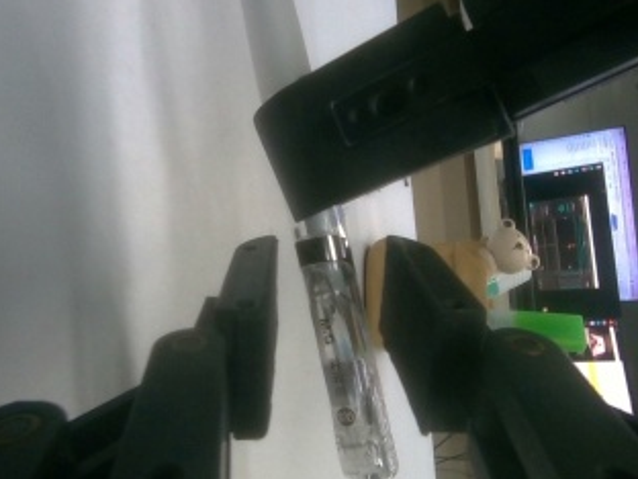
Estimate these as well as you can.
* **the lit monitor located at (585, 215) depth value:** 160 cm.
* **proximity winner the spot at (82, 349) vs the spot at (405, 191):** The spot at (82, 349).
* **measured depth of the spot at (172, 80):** 14 cm.
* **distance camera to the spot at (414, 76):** 7 cm.
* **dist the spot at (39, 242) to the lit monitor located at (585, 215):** 180 cm.
